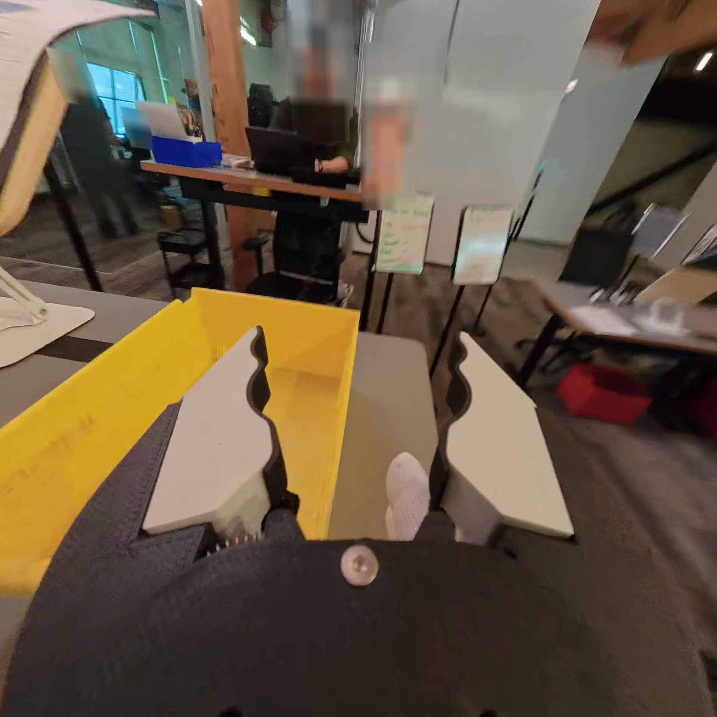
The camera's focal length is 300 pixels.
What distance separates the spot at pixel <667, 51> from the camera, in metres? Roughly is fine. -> 4.11 m
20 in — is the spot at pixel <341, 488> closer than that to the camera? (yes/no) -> Yes
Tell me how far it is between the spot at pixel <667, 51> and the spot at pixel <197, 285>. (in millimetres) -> 6801 mm
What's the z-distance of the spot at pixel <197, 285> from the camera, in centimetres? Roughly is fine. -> 219 cm
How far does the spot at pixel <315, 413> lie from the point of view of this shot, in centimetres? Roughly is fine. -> 37 cm
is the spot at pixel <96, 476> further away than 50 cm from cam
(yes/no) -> No
